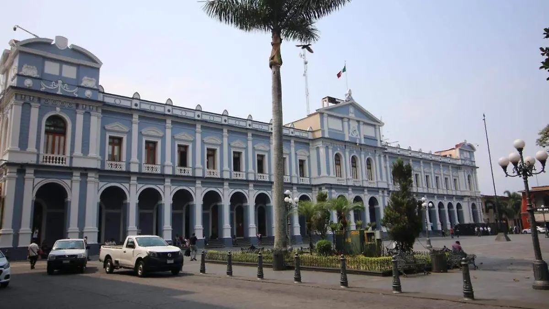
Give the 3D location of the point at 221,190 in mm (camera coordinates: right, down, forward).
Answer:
(-4170, 2792, 30297)

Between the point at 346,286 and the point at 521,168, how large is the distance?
5.97 m

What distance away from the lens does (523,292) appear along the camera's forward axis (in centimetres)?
912

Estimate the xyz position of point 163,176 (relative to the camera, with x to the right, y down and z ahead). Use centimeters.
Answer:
(-785, 152, 2730)

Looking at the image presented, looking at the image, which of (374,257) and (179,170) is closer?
(374,257)

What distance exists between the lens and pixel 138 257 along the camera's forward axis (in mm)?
14156

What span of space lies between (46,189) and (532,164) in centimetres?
2545

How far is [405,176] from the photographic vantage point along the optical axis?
1571 cm

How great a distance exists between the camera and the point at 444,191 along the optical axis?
2040 inches

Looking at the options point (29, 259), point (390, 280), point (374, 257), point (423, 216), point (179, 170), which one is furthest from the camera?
point (423, 216)

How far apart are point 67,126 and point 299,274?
1870 centimetres

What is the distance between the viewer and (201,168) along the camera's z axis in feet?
96.7

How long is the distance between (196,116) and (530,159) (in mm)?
23308

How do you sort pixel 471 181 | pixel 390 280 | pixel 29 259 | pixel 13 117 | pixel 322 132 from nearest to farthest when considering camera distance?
pixel 390 280
pixel 29 259
pixel 13 117
pixel 322 132
pixel 471 181

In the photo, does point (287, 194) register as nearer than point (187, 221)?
Yes

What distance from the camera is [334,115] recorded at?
1512 inches

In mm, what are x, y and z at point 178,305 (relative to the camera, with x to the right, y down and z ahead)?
(-2118, 3310, 8516)

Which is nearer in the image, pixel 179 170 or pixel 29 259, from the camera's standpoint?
pixel 29 259

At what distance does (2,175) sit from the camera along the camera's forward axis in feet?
73.0

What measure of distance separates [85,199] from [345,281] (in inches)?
726

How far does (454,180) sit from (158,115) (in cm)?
4340

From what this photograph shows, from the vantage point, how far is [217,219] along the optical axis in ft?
106

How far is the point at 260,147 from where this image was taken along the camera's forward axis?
33.7m
